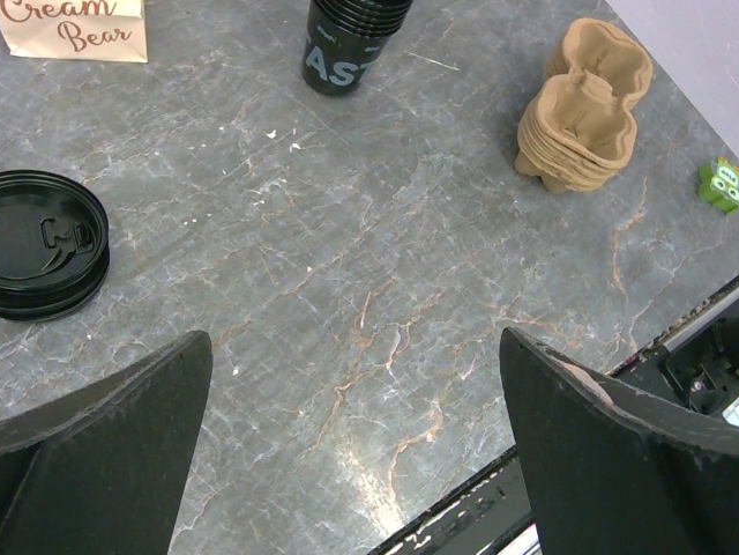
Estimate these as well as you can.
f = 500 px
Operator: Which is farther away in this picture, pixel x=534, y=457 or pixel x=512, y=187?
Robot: pixel x=512, y=187
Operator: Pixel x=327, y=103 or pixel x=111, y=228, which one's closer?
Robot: pixel x=111, y=228
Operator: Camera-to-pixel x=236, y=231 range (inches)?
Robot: 16.6
